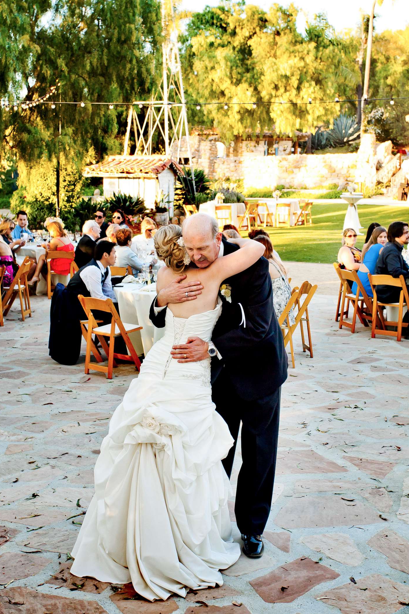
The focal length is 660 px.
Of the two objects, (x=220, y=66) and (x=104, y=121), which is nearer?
(x=104, y=121)

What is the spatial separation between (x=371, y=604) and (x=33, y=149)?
2151 cm

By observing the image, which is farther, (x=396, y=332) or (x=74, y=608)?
(x=396, y=332)

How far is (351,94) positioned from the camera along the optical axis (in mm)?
43199

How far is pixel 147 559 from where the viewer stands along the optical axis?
9.94 ft

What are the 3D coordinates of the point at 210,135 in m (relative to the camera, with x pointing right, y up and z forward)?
(0.38, 10.24, 39.36)

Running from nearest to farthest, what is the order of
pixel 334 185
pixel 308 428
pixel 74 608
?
pixel 74 608, pixel 308 428, pixel 334 185

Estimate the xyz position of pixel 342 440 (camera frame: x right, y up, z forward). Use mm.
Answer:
(1057, -1026, 5105)

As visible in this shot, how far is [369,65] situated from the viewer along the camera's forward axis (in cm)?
3739

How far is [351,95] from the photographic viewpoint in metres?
43.3

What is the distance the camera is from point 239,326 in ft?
10.3

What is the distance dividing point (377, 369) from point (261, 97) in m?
31.8

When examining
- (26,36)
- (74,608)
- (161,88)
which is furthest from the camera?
(161,88)

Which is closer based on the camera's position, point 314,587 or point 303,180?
point 314,587

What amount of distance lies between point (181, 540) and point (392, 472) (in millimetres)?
1993

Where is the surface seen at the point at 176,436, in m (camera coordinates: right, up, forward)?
(-0.13, -0.59, 3.02)

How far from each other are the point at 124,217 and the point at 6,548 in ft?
41.9

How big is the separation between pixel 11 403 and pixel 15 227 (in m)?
7.27

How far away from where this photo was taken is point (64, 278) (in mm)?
11324

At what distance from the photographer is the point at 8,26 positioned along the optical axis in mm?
20560

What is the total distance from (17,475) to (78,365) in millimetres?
3043

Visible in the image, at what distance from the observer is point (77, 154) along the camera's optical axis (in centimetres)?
2352

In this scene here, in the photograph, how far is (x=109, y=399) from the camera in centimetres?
610
